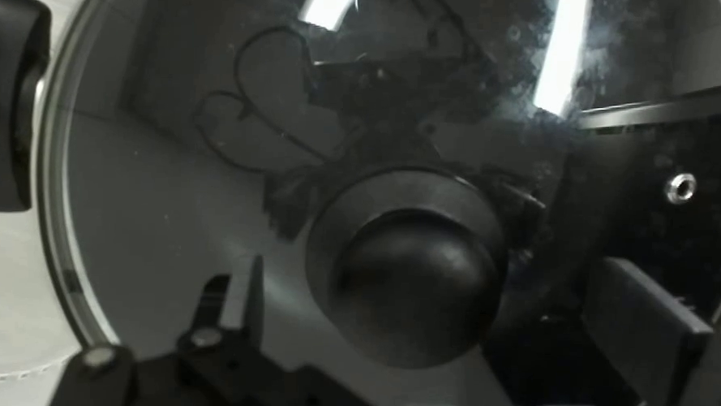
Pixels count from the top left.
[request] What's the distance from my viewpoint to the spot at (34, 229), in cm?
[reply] approximately 32.7 cm
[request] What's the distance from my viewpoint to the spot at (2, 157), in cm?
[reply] approximately 20.7 cm
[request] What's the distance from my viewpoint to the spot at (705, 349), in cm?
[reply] approximately 12.2 cm
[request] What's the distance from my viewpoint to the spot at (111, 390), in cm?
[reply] approximately 9.5 cm
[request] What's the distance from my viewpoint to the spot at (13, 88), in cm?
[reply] approximately 19.8 cm
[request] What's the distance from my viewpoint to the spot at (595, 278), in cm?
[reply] approximately 16.2 cm
